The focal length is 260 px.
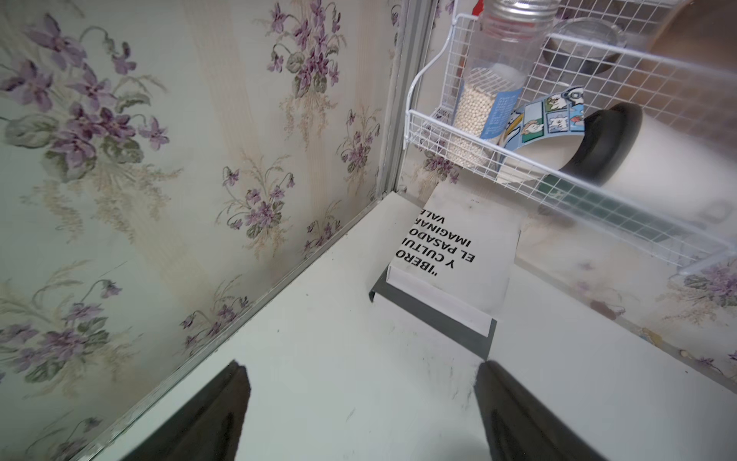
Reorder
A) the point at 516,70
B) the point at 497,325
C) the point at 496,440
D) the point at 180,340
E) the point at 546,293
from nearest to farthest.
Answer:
the point at 496,440, the point at 516,70, the point at 180,340, the point at 497,325, the point at 546,293

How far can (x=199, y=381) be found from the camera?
33.2 centimetres

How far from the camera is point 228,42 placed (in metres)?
0.25

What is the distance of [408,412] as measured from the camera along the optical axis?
324 mm

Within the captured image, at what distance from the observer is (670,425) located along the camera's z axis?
0.34 metres

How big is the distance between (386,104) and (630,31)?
0.34 meters

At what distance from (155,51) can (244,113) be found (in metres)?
0.09

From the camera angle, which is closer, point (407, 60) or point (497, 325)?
point (497, 325)

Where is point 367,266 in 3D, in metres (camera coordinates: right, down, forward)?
(0.005, 0.066, 0.466)

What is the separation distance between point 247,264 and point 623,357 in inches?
23.31

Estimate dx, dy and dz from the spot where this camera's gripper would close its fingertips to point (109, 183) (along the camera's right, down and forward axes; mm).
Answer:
(-226, -87, 133)

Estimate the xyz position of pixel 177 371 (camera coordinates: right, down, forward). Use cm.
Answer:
(-26.9, 19.5, 37.2)

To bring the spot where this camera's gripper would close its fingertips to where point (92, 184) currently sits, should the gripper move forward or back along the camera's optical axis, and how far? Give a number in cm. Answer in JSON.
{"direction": "forward", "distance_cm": 12.5}

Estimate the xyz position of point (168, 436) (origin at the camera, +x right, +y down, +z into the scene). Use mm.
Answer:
(-48, 48, 63)

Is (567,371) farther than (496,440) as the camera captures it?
Yes

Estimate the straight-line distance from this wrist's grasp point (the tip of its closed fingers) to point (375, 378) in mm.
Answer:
289

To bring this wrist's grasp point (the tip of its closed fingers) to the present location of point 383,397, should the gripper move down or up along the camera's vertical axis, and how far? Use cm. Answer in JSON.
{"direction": "down", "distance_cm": 15.5}

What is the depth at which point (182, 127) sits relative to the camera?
0.26m

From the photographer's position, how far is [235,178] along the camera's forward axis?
327 mm

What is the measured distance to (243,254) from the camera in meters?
0.39

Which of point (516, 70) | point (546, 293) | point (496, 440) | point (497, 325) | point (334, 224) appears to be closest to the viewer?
point (496, 440)

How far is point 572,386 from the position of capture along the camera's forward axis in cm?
35.9

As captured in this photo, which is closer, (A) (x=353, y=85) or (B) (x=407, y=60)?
(A) (x=353, y=85)

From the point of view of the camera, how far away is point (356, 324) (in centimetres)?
39.5

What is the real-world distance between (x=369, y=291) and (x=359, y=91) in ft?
1.03

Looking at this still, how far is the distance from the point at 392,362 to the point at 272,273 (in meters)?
0.25

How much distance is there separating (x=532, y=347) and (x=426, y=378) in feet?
0.58
